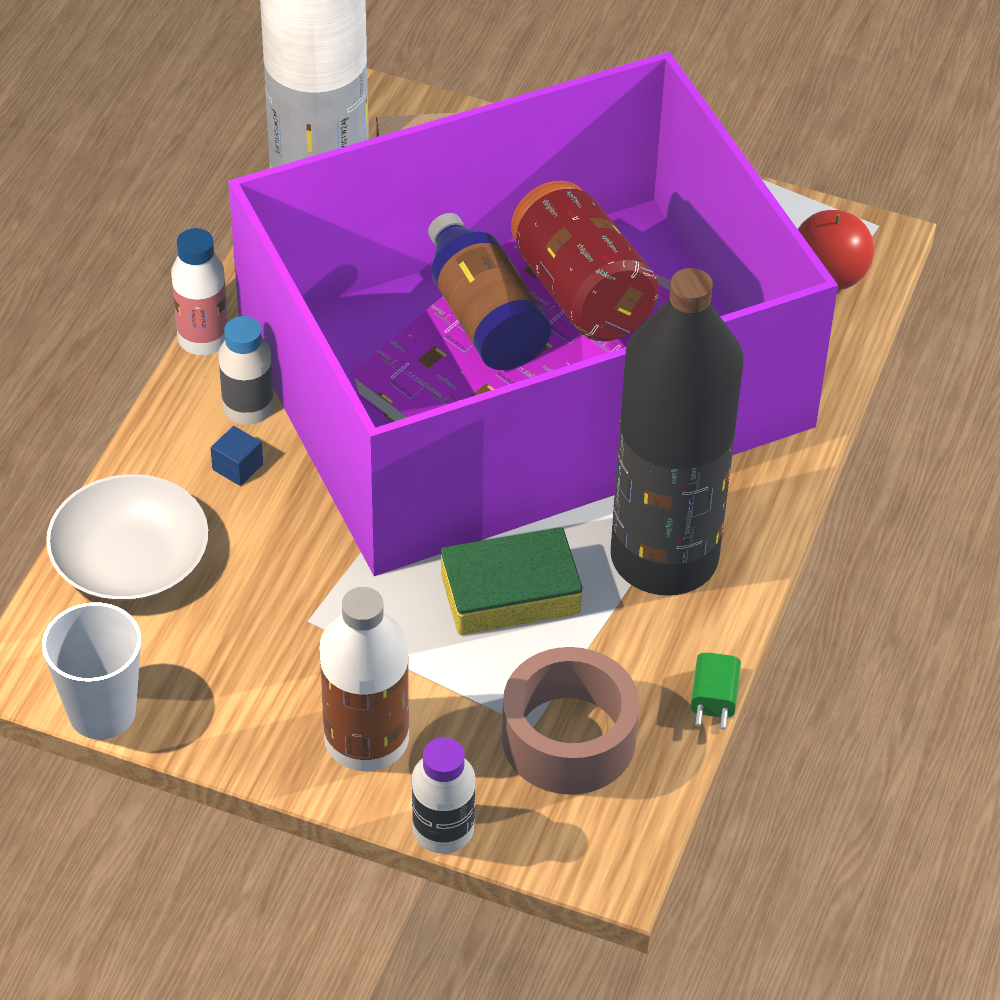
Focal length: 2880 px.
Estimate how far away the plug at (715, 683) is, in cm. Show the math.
Real size ≈ 4.8 cm
Opposite edges: (712, 715), (719, 654)
Apparent size = √((719 − 712)² + (715 − 654)²) = 61 px
Depth = focal length × real size ÷ apparent size = 2880 × 4.8 ÷ 61 = 226.6 cm
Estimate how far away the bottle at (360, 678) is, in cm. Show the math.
Real size ≈ 6.3 cm
Opposite edges: (321, 680), (407, 677)
Apparent size = √((407 − 321)² + (680 − 677)²) = 86 px
Depth = focal length × real size ÷ apparent size = 2880 × 6.3 ÷ 86 = 211.0 cm
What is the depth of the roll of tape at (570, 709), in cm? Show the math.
Real size ≈ 11.3 cm
Opposite edges: (566, 793), (574, 647)
Apparent size = √((574 − 566)² + (793 − 647)²) = 146 px
Depth = focal length × real size ÷ apparent size = 2880 × 11.3 ÷ 146 = 222.9 cm
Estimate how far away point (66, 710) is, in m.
2.178
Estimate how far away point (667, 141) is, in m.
2.498
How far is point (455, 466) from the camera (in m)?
2.236
